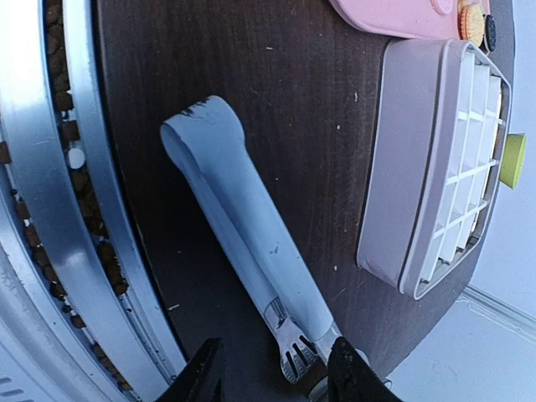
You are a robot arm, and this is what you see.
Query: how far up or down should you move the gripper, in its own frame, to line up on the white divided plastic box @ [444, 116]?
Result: up: 7.5 centimetres
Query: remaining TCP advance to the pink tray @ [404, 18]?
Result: 13.6 centimetres
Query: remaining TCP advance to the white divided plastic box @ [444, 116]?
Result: 8.3 centimetres
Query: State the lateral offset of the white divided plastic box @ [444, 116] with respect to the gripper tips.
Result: right: 9.7 centimetres
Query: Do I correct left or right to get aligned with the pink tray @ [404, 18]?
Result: right
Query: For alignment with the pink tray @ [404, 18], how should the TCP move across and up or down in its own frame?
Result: right: 9.3 centimetres; up: 14.1 centimetres
